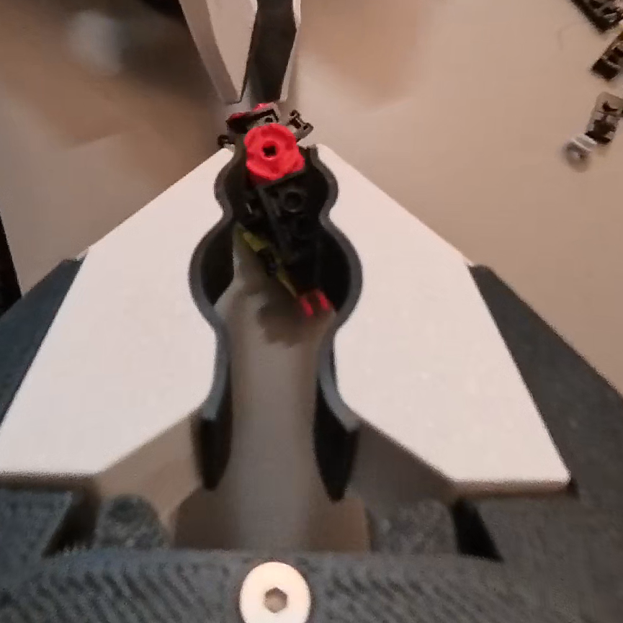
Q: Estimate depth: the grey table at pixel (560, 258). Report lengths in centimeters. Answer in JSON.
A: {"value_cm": 18.5}
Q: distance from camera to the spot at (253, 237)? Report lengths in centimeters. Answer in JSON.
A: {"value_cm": 17.1}
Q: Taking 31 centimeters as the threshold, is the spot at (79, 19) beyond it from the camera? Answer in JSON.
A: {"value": false}
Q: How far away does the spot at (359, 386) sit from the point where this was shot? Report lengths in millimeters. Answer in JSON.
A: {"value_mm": 77}
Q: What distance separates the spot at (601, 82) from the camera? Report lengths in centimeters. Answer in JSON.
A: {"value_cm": 19.3}
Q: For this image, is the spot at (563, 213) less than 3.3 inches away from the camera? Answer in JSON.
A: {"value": false}
